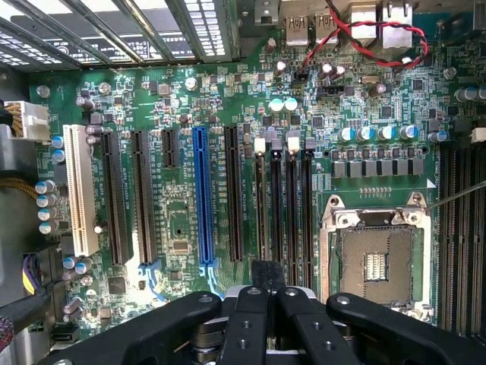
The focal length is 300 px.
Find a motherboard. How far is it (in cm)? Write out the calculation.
Pixel: (191, 172)
Opposite edges: (54, 184), (440, 168)
Span in the image = √((440 - 54)² + (184 - 168)²) = 386 px
Physical span ≈ 26.7 cm
Distance = focal length · physical span / span in the image = 300 · 26.7 / 386 = 20.8 cm
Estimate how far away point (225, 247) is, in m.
0.211
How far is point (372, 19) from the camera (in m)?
0.168
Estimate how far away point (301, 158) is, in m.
0.201
